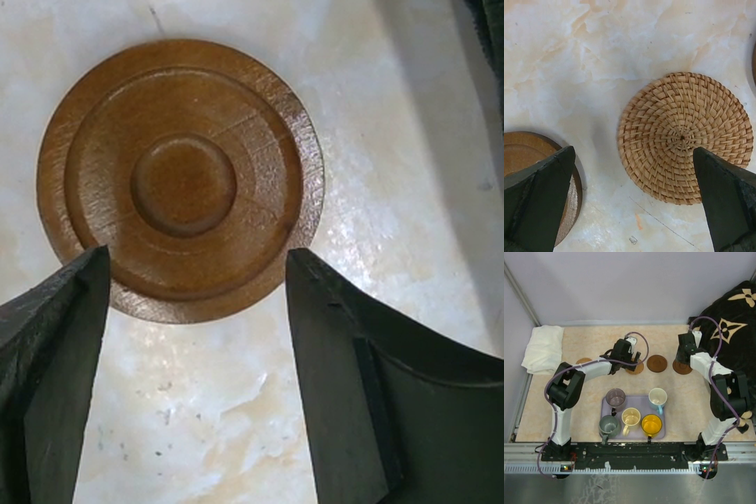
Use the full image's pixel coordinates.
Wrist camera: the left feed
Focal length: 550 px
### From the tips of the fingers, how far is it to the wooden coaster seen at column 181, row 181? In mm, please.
67

